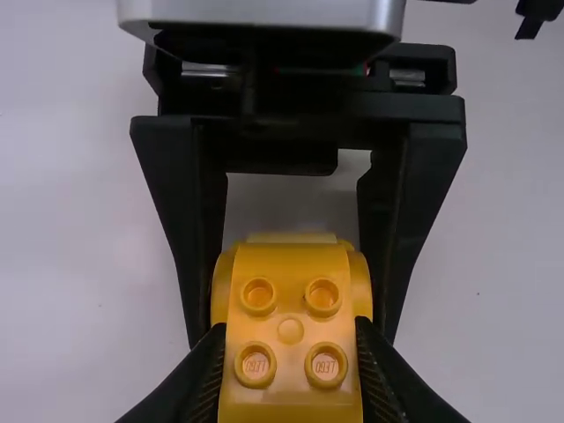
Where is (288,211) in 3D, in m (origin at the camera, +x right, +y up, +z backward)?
(0.000, 0.002, -0.169)

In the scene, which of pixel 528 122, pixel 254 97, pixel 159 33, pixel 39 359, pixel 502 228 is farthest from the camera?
pixel 528 122

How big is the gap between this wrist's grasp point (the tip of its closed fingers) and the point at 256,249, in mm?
27

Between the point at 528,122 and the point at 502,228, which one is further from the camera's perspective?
the point at 528,122

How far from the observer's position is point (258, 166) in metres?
0.14

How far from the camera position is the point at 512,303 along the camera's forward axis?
14.4 centimetres

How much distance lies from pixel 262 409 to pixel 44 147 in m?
0.20

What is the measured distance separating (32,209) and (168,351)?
0.11 meters

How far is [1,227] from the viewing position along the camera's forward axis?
0.540ft

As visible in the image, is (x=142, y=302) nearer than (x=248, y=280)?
No

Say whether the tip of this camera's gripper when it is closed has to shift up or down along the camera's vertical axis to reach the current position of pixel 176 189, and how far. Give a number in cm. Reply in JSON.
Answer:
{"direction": "up", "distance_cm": 4.2}

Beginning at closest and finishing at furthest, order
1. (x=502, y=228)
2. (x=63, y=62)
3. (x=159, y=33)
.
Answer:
(x=159, y=33), (x=502, y=228), (x=63, y=62)

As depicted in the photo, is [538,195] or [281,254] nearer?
[281,254]

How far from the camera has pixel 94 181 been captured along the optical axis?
18.0cm

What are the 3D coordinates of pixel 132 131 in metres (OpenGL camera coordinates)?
(-0.045, 0.024, -0.099)

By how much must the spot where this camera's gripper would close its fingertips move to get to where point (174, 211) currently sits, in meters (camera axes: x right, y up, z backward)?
(-0.035, 0.036, -0.008)

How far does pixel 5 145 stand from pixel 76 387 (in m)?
0.15

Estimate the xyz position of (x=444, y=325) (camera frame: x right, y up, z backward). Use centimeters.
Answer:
(6.3, -4.5, -13.9)

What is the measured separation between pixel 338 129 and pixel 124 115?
15.6 centimetres

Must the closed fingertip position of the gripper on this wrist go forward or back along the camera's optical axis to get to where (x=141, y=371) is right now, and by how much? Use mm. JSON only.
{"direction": "forward", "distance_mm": 35}

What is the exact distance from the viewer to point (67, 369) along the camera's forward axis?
130mm

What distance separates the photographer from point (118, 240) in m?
0.16

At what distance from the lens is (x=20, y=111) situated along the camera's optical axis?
0.691 ft

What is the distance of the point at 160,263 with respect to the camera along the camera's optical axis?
0.15 m

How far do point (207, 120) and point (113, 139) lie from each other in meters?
0.12

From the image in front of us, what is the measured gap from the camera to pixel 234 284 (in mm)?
91

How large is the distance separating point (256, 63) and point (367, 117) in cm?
3.5
